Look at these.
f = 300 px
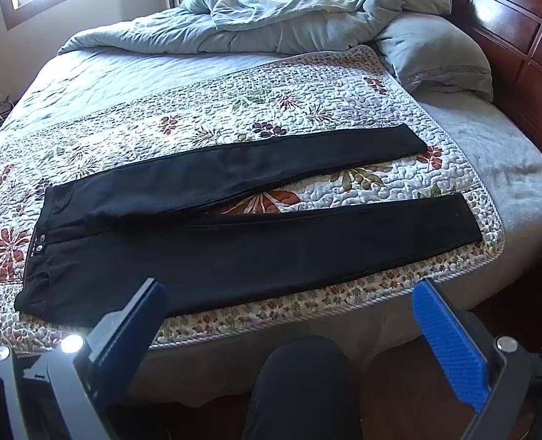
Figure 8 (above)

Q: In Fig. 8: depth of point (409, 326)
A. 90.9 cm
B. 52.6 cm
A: B. 52.6 cm
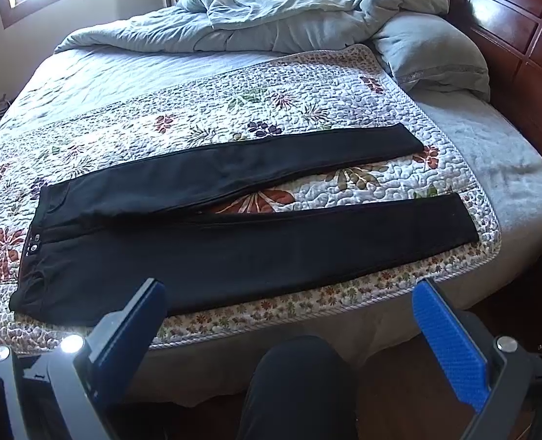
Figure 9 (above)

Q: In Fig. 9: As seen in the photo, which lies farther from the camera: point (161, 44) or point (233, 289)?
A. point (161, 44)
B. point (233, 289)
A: A. point (161, 44)
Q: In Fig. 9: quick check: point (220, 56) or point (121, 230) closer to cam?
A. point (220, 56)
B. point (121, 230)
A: B. point (121, 230)
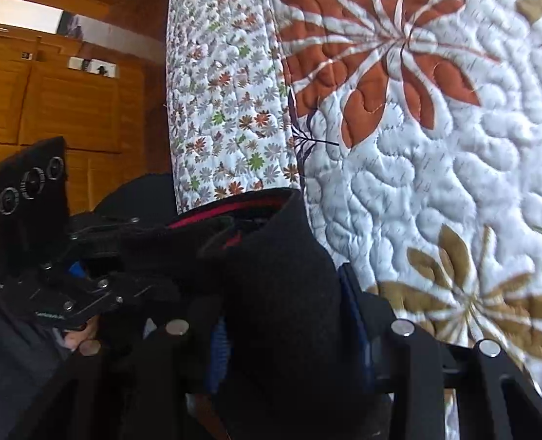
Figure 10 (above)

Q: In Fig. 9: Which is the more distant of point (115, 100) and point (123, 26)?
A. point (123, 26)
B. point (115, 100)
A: A. point (123, 26)
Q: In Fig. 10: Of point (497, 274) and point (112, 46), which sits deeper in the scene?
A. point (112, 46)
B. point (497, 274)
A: A. point (112, 46)
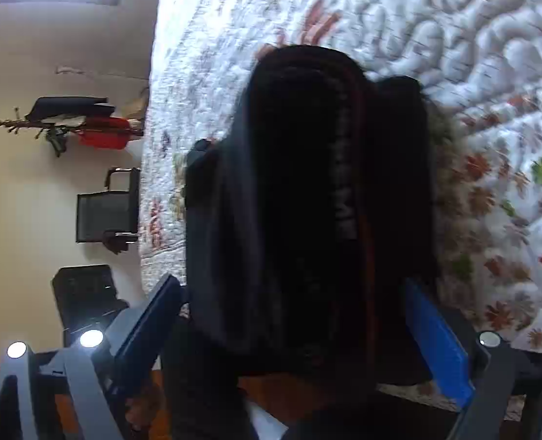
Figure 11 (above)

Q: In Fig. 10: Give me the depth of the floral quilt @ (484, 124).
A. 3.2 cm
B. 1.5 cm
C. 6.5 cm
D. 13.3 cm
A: D. 13.3 cm
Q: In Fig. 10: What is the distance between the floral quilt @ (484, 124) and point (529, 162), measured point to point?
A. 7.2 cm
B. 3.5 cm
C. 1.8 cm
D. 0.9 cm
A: B. 3.5 cm
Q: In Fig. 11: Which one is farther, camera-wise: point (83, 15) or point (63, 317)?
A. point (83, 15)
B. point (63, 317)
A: A. point (83, 15)
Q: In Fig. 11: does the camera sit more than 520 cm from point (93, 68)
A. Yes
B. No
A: B. No
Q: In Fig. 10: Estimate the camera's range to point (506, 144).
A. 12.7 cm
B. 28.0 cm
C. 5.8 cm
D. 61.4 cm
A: A. 12.7 cm
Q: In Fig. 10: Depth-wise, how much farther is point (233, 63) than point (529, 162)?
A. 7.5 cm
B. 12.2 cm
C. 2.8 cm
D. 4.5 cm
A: B. 12.2 cm
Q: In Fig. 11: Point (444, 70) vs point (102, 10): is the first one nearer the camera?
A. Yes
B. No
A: A. Yes
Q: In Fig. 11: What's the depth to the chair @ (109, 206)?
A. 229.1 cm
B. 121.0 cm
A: A. 229.1 cm
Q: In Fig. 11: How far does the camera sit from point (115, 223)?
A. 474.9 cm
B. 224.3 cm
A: B. 224.3 cm
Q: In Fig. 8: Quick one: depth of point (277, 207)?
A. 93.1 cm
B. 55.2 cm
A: B. 55.2 cm
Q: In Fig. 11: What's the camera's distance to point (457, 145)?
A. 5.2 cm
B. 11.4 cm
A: B. 11.4 cm
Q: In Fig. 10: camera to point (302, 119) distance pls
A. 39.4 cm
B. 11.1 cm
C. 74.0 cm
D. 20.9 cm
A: D. 20.9 cm
